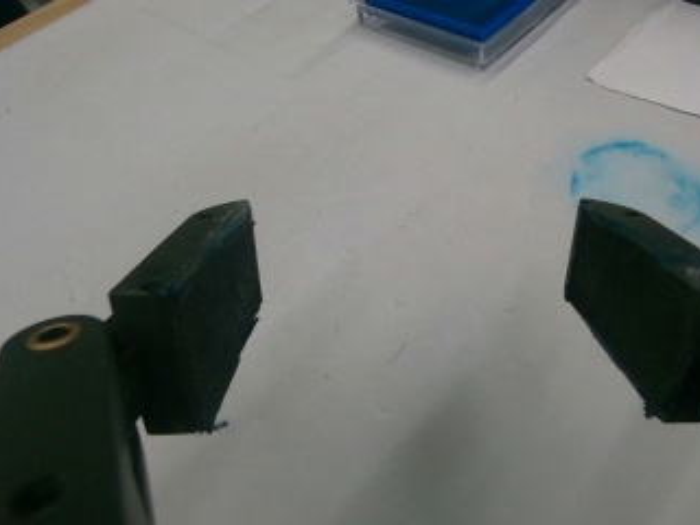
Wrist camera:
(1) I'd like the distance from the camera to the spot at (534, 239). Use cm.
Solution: Estimated at 16cm.
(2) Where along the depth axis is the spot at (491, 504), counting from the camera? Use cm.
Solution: Maybe 12cm.
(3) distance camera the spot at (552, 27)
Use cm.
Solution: It's 23cm away.
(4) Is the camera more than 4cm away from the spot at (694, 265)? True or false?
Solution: true
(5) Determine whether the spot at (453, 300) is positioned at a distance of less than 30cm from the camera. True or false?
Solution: true
